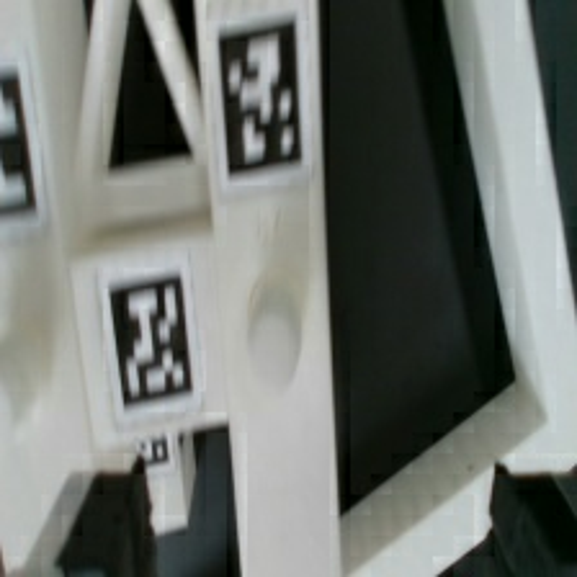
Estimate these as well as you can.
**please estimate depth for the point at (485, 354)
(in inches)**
8.9

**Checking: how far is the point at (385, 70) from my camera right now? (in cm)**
20.2

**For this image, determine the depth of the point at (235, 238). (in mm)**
110

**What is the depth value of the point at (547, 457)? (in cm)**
20.4

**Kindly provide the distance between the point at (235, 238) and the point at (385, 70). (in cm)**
12.2

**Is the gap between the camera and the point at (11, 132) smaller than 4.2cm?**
No

